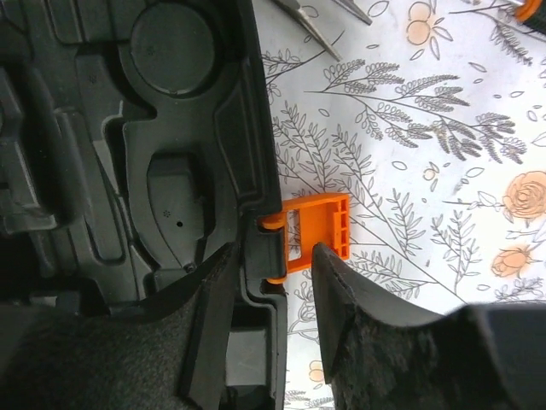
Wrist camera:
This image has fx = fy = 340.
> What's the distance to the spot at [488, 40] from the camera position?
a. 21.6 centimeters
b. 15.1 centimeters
b. 15.1 centimeters
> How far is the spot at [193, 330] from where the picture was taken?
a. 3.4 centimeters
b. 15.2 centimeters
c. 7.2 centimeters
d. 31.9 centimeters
c. 7.2 centimeters
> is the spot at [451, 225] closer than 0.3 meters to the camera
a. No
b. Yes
b. Yes
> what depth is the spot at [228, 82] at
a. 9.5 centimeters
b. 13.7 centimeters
b. 13.7 centimeters
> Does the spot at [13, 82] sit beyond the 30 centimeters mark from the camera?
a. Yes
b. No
b. No
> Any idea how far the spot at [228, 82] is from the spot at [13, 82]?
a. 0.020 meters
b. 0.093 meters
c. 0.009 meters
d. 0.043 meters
b. 0.093 meters
